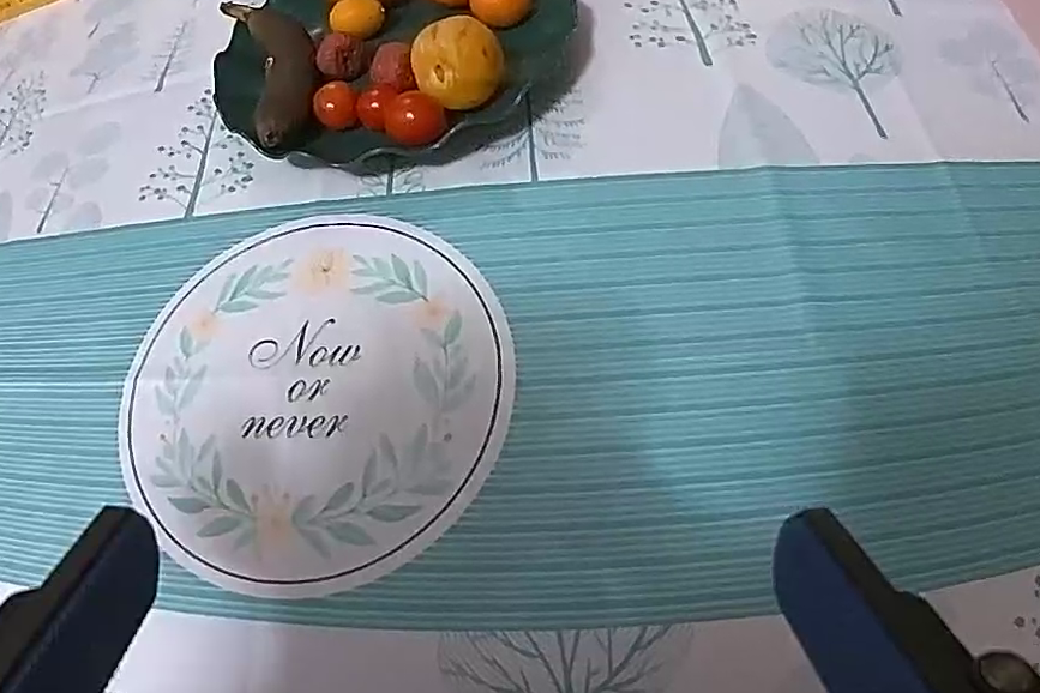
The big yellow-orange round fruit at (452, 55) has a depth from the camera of 39.0 centimetres.
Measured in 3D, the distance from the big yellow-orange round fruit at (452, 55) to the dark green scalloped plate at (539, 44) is 7.4 centimetres.
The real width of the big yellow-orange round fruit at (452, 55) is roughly 5.0 centimetres.
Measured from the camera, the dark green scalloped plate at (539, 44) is 43.7 centimetres away.
